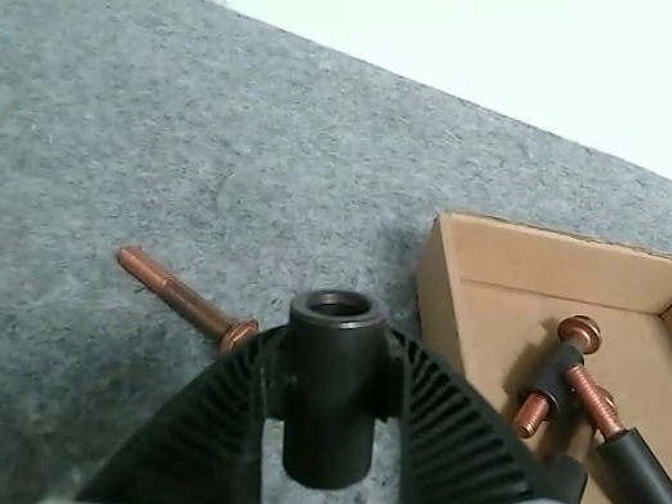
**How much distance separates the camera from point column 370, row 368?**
About 12 cm.

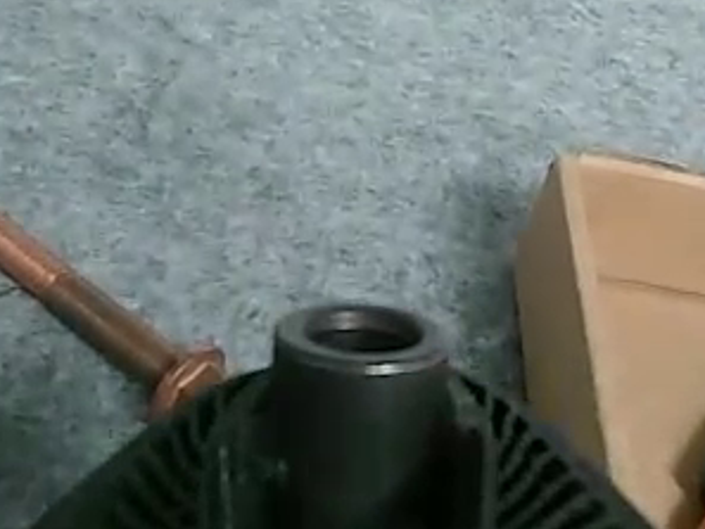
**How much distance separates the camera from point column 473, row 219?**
About 30 cm.

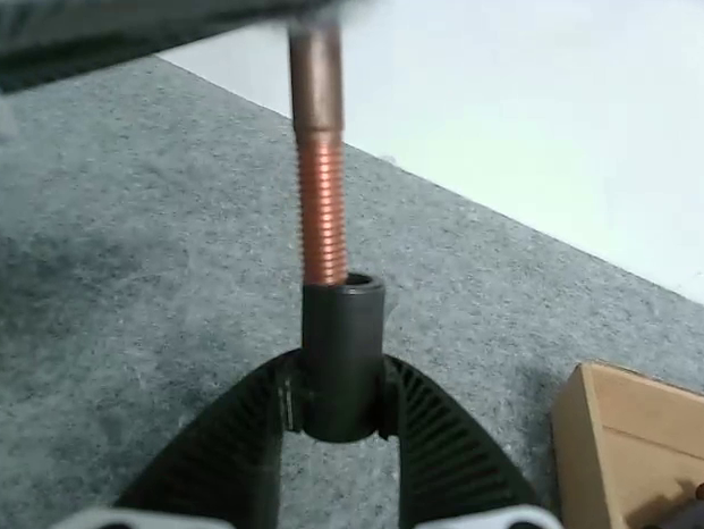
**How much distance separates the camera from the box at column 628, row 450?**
About 27 cm.

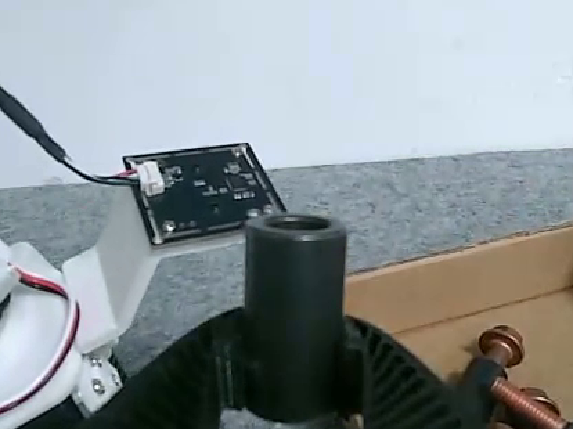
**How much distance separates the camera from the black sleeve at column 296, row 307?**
About 11 cm.

